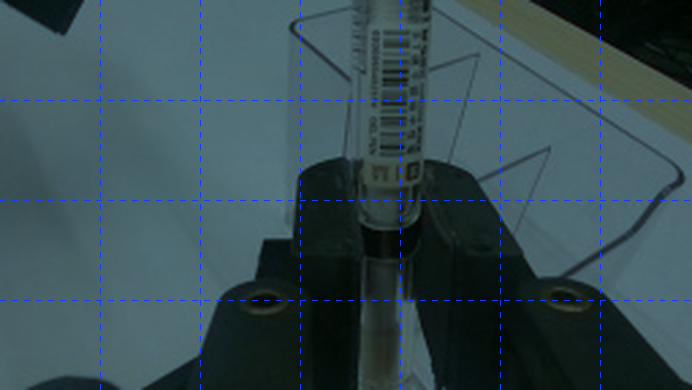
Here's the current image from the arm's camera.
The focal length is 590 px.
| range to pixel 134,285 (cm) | 25 |
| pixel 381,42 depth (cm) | 7 |
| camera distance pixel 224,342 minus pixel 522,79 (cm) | -15 |
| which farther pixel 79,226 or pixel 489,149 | pixel 79,226 |
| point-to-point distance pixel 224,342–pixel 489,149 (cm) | 19 |
